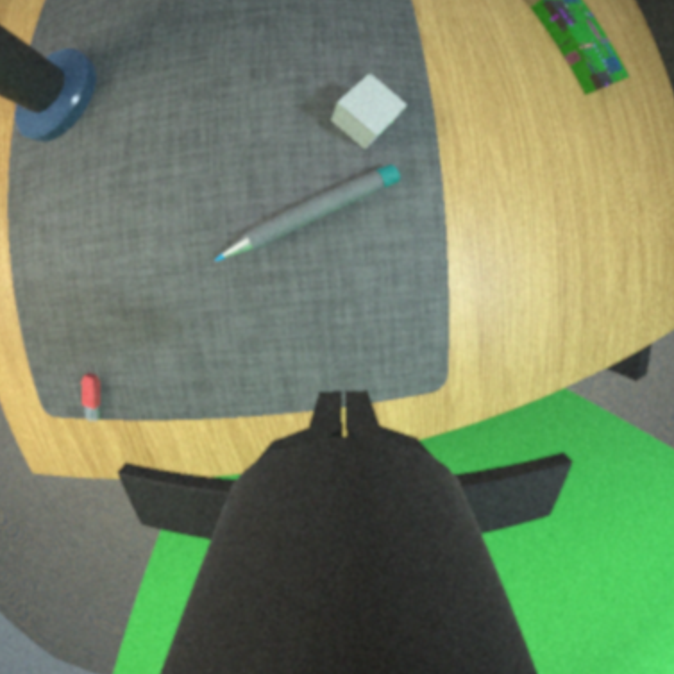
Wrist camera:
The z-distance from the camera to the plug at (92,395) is 227 mm.
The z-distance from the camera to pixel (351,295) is 248 mm.
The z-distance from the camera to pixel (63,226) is 198 mm.
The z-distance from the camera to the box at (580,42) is 179 mm.
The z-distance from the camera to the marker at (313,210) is 213 mm.
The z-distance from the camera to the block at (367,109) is 181 mm.
